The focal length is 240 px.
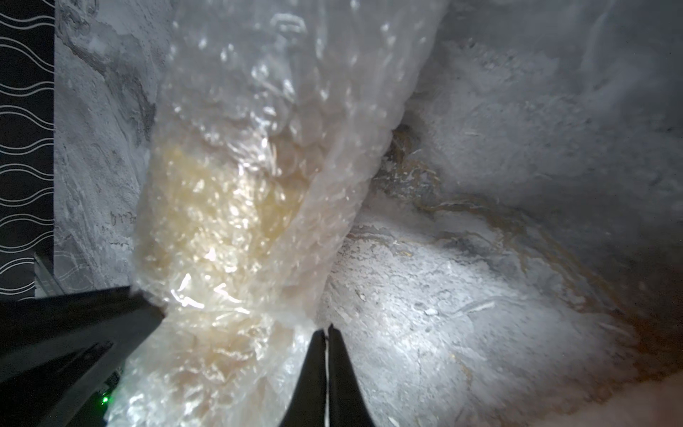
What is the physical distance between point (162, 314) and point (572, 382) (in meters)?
0.19

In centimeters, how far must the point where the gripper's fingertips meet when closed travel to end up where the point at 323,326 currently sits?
7.4

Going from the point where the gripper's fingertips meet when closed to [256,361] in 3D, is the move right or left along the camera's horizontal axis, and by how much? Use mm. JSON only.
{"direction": "left", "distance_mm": 38}

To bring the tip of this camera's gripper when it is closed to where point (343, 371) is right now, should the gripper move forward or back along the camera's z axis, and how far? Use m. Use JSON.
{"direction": "back", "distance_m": 0.024}

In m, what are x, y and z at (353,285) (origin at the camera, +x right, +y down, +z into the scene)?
(0.012, 0.044, 0.152)

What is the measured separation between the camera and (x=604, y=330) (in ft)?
0.34

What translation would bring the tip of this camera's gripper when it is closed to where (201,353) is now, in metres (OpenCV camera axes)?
(-0.060, 0.009, 0.013)

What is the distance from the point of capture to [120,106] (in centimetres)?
23.7

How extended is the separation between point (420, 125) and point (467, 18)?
47 mm

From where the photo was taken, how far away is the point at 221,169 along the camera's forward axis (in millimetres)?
79

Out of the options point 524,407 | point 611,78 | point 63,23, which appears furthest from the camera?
point 63,23

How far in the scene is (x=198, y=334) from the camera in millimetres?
107

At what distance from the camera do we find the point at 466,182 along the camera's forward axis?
0.12 meters

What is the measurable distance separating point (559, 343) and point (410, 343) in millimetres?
68

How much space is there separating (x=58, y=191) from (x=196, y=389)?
1.315 ft

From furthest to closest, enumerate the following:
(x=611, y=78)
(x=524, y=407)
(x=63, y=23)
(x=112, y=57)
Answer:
1. (x=63, y=23)
2. (x=112, y=57)
3. (x=524, y=407)
4. (x=611, y=78)

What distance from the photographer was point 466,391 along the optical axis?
130 millimetres

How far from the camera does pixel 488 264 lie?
0.12 meters

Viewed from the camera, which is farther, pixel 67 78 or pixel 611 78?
pixel 67 78

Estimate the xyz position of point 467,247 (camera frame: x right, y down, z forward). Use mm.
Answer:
(68, 17, 122)

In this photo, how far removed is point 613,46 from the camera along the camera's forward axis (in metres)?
0.09

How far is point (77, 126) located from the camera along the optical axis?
283mm

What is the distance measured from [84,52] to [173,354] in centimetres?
32.5

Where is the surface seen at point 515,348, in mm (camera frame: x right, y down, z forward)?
(90, 64, 118)

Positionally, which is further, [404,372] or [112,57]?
[112,57]

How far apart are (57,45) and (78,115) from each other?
0.08 metres

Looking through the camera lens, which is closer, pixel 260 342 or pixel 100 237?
pixel 260 342
